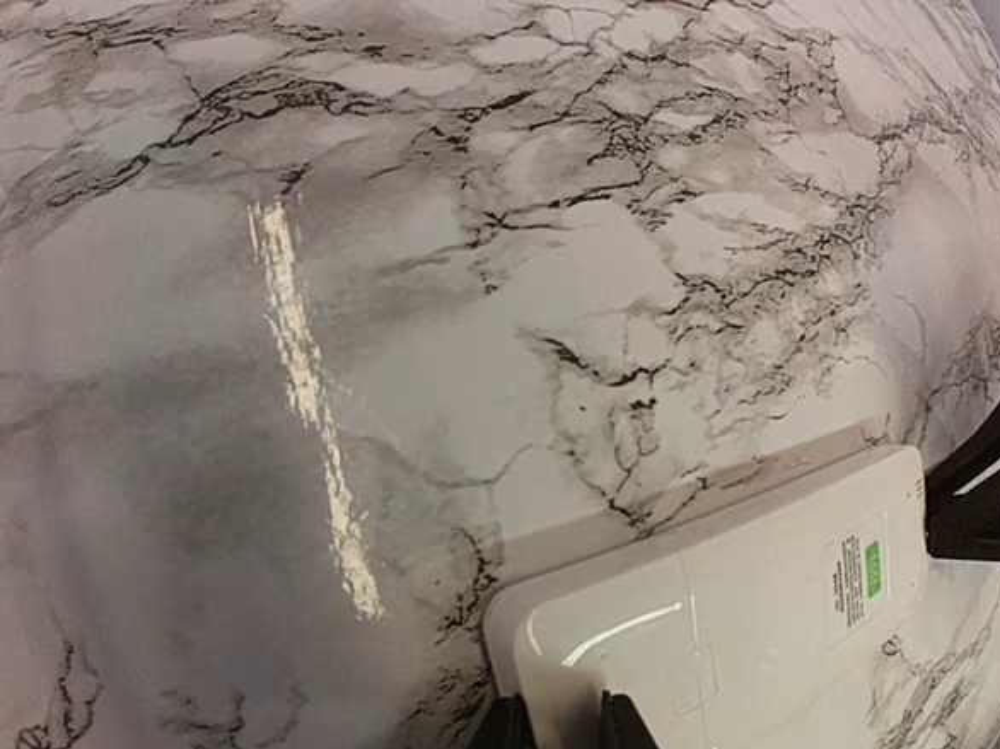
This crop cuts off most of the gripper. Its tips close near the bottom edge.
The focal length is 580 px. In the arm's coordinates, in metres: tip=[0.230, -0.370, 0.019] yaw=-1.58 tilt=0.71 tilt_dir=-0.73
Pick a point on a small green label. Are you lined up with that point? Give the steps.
Small green label: pixel (874, 546)
Where the gripper would land if lowered straight down: (562, 720)
Error right in the picture ≈ 0.093 m
Error up in the picture ≈ 0.022 m
Picture right, in the arm's axes = (cos(yaw), sin(yaw)) = (cos(-1.58), sin(-1.58)) = (-0.009, -1.000)
Picture up, in the arm's axes = (-sin(yaw), cos(yaw)) = (1.000, -0.009)
Move = error right × picture right + error up × picture up = 0.093 × (-0.009, -1.000) + 0.022 × (1.000, -0.009) = (0.021, -0.093) m
Goal = tip + move = (0.230, -0.370) + (0.021, -0.093) = (0.251, -0.463) m
Distance to move = √(0.021² + (-0.093)²) = 0.095 m
Lined up (within 0.02 m)? 0.095 ≥ 0.02, so no
